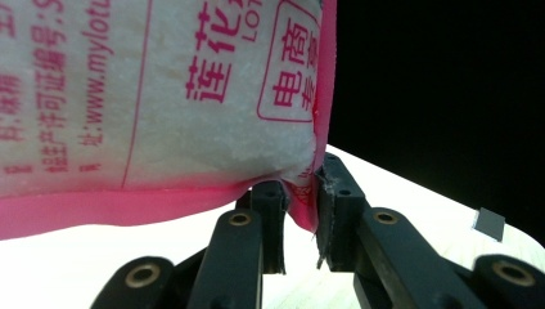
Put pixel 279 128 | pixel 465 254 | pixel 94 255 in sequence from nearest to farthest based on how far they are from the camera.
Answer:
pixel 279 128 → pixel 94 255 → pixel 465 254

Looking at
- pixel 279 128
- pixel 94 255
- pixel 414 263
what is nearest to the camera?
pixel 414 263

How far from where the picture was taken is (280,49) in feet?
0.222

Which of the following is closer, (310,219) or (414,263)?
(414,263)

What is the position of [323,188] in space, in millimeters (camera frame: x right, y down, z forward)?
(15, 10, 83)

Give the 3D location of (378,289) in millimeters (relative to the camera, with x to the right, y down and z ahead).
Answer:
(27, 34, 70)

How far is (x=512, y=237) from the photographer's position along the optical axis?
0.826ft

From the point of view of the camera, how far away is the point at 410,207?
0.268 meters

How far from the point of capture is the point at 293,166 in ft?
0.281

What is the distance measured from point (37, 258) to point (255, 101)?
0.573ft

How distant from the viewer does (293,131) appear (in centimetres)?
8.0

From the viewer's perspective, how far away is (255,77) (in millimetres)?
67

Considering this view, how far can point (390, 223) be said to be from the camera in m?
0.069

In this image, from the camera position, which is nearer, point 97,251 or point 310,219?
point 310,219

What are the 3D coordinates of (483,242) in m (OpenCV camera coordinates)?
(0.182, 0.076, 0.238)

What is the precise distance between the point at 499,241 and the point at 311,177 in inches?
9.82

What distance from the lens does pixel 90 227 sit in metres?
0.186

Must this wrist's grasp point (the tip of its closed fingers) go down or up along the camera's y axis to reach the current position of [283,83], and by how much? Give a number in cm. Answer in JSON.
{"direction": "up", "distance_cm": 2.6}

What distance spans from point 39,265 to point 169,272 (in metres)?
0.153

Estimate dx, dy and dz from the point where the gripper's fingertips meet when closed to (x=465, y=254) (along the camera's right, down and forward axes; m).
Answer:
(0.145, 0.072, 0.108)

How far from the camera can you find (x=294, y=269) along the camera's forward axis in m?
0.184

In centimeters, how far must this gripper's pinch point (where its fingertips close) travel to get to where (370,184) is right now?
20.5

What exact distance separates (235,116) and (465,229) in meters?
0.270

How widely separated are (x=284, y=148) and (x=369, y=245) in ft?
0.111

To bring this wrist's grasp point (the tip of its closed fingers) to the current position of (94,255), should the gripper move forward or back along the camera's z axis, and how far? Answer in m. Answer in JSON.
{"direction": "forward", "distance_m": 0.054}

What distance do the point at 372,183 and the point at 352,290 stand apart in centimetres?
14.3

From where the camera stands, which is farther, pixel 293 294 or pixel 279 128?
pixel 293 294
